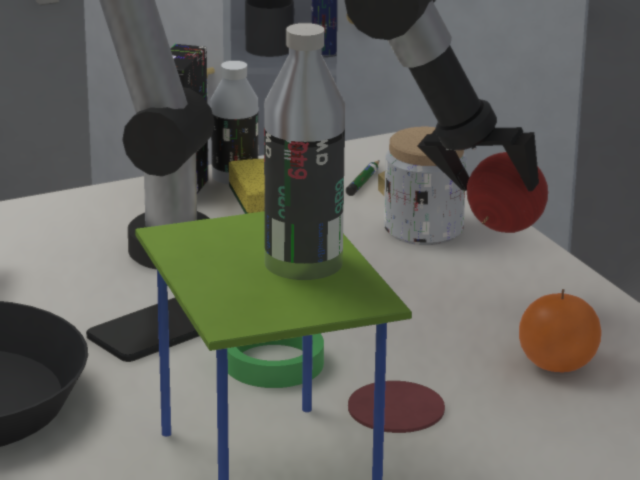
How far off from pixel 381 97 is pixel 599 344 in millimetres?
1495

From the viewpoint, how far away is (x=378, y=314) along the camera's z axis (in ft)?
4.950

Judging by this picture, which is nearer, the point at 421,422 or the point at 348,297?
the point at 348,297

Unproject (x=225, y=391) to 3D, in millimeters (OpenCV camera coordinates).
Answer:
(-75, 121, 1507)

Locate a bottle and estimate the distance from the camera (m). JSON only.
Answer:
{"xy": [304, 163], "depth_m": 1.519}

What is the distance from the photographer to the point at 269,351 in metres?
1.867

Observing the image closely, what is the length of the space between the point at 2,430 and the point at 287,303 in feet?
1.051

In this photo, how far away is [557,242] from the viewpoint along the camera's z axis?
337.4cm

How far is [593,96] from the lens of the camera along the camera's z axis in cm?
447.9

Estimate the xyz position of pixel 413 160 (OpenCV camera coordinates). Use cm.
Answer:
(10.1, -8.6, 205.2)

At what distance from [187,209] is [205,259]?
43.3 centimetres

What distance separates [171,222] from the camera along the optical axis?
202.3 cm

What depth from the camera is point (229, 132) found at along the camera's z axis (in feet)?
7.260

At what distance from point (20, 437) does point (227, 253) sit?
10.71 inches

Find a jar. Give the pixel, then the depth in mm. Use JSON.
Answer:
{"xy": [420, 193], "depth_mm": 2062}

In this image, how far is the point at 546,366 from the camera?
5.948 ft

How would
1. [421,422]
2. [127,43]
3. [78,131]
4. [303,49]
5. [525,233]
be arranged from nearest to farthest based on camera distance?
[303,49]
[421,422]
[127,43]
[525,233]
[78,131]

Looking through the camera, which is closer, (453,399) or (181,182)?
(453,399)

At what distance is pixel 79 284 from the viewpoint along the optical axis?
6.551 ft
